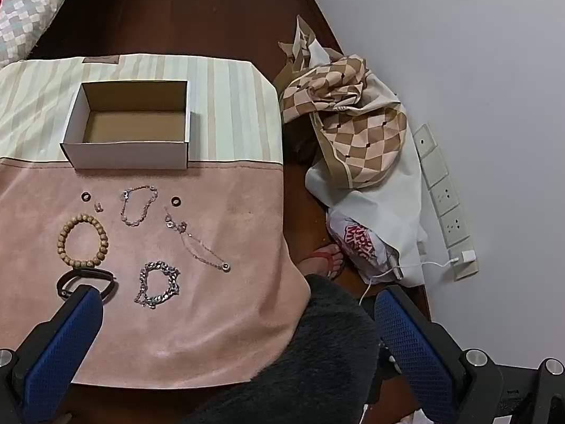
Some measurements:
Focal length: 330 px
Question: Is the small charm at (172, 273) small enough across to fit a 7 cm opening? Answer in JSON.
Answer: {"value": true}

